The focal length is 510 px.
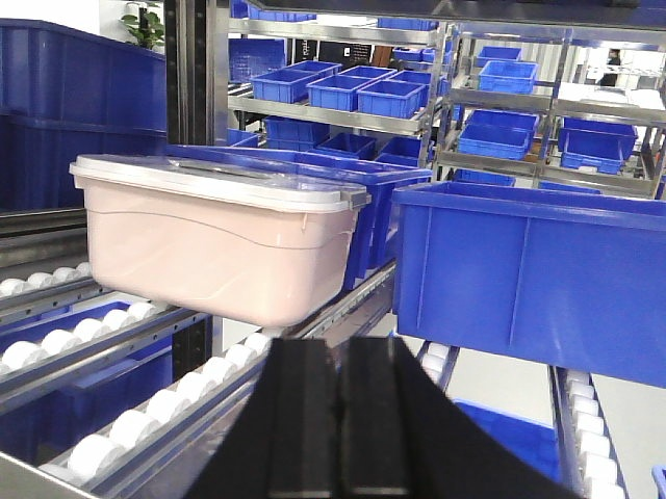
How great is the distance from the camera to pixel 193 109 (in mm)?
919

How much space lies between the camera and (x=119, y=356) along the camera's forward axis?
52.3cm

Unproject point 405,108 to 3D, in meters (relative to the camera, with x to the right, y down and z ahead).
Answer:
(0.340, -0.588, 2.434)

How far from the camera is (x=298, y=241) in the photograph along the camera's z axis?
50.5 cm

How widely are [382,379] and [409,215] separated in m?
0.473

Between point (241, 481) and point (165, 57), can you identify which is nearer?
point (241, 481)

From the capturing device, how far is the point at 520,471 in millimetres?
71

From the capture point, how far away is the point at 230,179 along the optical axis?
52.1 centimetres

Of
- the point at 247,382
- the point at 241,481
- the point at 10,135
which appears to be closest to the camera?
the point at 241,481

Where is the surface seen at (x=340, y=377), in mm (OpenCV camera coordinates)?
(1, 28, 98)

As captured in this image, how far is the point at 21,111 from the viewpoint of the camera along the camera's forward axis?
2.696ft

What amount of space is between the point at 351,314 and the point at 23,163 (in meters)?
0.613

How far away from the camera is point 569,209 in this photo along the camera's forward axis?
0.507 meters

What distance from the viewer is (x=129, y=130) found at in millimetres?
942

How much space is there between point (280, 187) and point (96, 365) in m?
0.244

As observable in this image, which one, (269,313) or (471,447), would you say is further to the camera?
(269,313)

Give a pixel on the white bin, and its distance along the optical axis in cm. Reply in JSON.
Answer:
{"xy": [213, 244], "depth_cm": 52.9}

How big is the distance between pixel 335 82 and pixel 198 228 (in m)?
2.450
